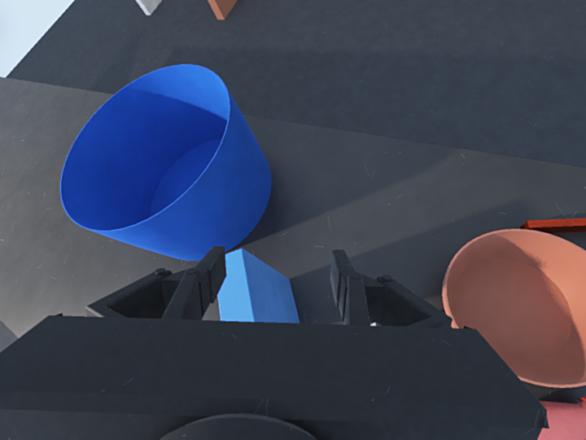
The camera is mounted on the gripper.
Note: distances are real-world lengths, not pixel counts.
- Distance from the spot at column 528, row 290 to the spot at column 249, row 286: 28.7 cm
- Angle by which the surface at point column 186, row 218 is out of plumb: 2 degrees
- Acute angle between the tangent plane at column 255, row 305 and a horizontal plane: 89 degrees
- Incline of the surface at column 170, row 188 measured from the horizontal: 0 degrees
